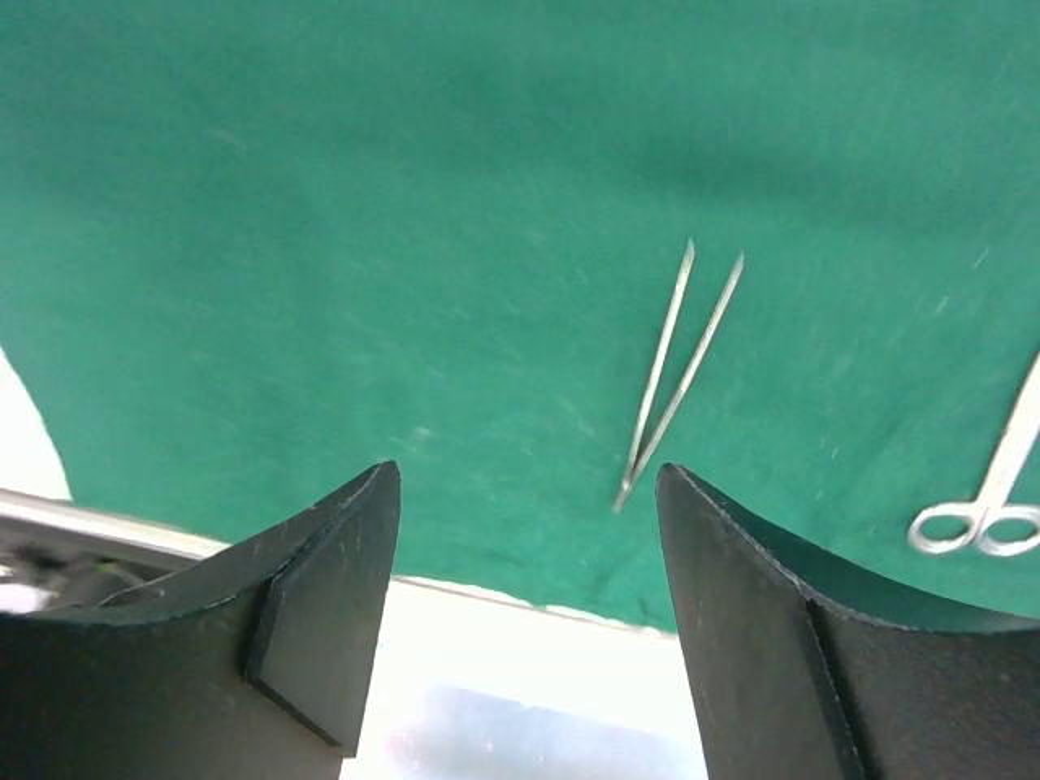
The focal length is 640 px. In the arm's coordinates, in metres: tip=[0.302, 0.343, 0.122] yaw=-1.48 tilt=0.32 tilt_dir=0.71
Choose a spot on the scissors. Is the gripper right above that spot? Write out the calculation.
Scissors: pixel (992, 511)
Where the gripper would land: (584, 282)
Offset right in the image ≈ 0.177 m
Offset up in the image ≈ -0.091 m
Image right, in the arm's axes = (cos(yaw), sin(yaw)) = (cos(-1.48), sin(-1.48)) = (0.091, -0.996)
Image up, in the arm's axes = (-sin(yaw), cos(yaw)) = (0.996, 0.091)
Move = offset right × image right + offset up × image up = 0.177 × (0.091, -0.996) + (-0.091) × (0.996, 0.091) = (-0.075, -0.185) m
Goal = tip + move = (0.302, 0.343) + (-0.075, -0.185) = (0.227, 0.158) m
Length of the move = √((-0.075)² + (-0.185)²) = 0.200 m
Lined up (within 0.02 m)? 0.200 ≥ 0.02, so no
